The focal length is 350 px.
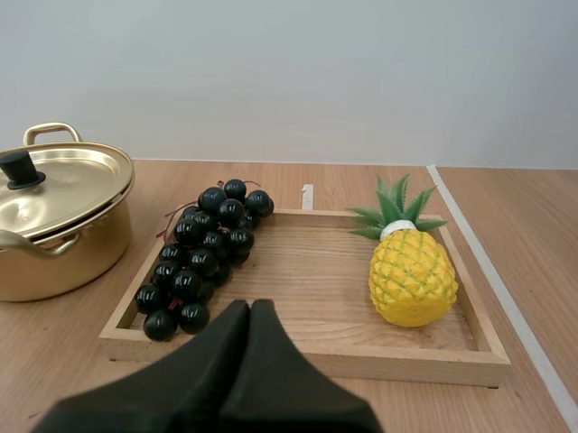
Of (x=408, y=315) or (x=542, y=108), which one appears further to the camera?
(x=542, y=108)

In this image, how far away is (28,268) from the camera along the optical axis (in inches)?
9.89

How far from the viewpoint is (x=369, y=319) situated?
259mm

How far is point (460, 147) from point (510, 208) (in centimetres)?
10.9

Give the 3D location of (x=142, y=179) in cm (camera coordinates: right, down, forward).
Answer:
(-19.4, -5.3, 44.9)

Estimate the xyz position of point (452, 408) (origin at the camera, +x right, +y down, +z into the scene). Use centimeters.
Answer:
(9.8, 11.6, 21.3)

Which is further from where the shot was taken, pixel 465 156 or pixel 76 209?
pixel 465 156

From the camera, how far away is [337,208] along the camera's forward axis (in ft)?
1.288

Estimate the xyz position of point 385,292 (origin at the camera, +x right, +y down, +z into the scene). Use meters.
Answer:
(0.060, 0.048, 0.228)

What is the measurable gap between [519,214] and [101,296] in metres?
0.423

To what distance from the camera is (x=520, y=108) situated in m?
0.421

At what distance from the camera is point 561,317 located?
267 mm

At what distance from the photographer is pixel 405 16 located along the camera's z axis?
36.9cm

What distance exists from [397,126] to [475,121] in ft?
0.312

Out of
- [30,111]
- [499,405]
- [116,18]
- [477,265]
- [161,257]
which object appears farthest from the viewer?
[30,111]

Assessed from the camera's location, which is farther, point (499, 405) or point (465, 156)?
point (465, 156)

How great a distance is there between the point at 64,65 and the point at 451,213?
489 millimetres

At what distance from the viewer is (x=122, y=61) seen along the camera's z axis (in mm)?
416

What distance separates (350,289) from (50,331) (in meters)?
0.231

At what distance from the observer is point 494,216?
37.6 cm

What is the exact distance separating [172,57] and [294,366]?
429 mm

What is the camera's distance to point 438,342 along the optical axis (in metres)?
0.242

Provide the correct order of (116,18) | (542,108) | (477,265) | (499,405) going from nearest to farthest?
(499,405)
(477,265)
(116,18)
(542,108)
